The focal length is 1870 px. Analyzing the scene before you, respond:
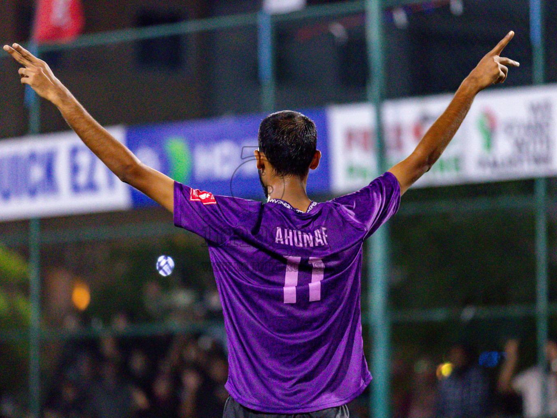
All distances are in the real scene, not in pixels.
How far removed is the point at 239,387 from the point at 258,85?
1748 inches

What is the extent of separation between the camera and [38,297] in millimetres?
21449

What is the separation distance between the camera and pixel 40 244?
21.4 meters

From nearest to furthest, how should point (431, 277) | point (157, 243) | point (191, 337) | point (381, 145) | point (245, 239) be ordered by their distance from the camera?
point (245, 239), point (381, 145), point (191, 337), point (431, 277), point (157, 243)

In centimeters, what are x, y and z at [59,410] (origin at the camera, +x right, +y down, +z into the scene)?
(-253, 234, 2168)

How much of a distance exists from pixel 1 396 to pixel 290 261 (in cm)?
1942

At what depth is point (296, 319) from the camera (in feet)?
17.8

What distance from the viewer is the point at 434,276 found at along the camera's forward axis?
35.7m

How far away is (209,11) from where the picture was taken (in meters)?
51.3

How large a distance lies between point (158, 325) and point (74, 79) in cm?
2260

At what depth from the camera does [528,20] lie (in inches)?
1328

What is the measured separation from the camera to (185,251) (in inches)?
1605

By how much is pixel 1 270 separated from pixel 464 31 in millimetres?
7821

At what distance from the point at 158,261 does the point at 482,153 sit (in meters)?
12.3

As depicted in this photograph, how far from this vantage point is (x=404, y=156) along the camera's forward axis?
18166 mm

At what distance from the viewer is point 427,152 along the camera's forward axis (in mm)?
6015

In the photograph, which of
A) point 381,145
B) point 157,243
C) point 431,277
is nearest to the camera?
point 381,145

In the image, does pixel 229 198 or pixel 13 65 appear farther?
pixel 13 65

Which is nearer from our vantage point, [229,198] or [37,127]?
[229,198]

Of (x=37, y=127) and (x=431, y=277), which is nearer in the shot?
(x=37, y=127)

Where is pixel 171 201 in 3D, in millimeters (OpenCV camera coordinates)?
(-316, -24, 5549)

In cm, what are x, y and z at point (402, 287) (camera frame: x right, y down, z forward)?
(240, 153, 3639)

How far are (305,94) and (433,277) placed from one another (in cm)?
1335
